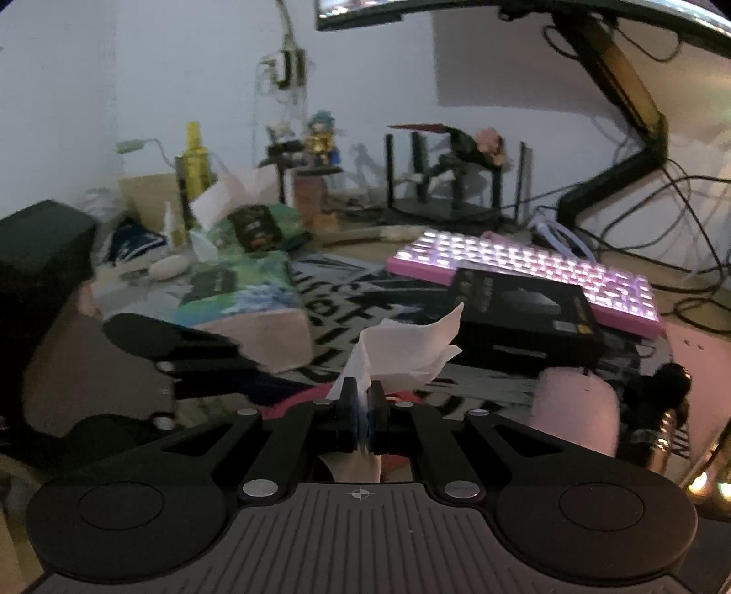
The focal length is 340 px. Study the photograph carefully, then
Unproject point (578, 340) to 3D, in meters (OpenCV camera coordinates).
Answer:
(0.153, 0.024, 0.206)

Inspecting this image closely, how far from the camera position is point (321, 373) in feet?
0.827

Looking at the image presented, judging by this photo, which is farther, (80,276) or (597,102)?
(597,102)

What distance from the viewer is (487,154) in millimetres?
557

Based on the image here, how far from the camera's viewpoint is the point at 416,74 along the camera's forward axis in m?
0.589

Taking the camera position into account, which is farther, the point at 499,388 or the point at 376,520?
the point at 499,388

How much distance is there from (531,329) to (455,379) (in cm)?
6.6

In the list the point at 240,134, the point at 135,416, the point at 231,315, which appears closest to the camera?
the point at 135,416

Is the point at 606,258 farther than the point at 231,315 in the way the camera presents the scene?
Yes

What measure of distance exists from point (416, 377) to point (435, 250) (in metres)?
0.288

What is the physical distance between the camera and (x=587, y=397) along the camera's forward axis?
0.159m

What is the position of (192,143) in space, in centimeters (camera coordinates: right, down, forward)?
(-26.2, -25.3, 43.6)

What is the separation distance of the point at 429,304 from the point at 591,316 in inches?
6.28

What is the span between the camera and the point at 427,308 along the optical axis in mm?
332

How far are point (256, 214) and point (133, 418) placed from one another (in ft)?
1.193

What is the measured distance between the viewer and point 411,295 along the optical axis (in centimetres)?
35.5

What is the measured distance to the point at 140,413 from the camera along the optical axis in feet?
0.361

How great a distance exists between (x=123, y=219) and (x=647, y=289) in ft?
7.253

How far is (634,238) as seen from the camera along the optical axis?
1.517 feet

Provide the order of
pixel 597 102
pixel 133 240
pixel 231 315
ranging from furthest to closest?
1. pixel 133 240
2. pixel 597 102
3. pixel 231 315

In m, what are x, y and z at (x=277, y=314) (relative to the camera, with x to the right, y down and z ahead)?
(-0.058, 0.005, 0.230)

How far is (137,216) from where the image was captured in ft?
5.304

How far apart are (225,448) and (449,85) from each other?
2.347ft
